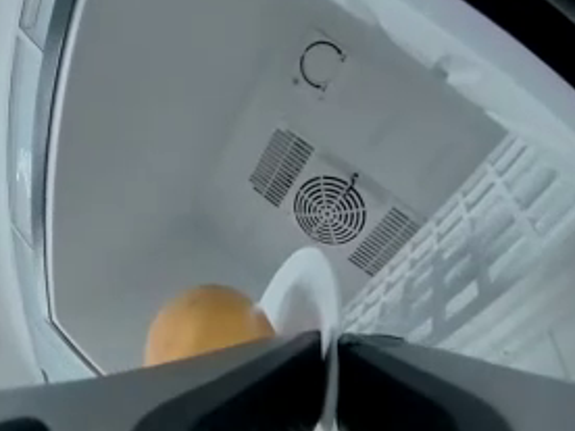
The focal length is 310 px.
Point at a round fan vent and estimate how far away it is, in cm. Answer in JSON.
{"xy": [328, 205], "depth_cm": 32.6}
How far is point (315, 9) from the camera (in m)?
0.271
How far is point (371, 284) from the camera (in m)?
0.328
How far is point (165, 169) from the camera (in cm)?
26.5
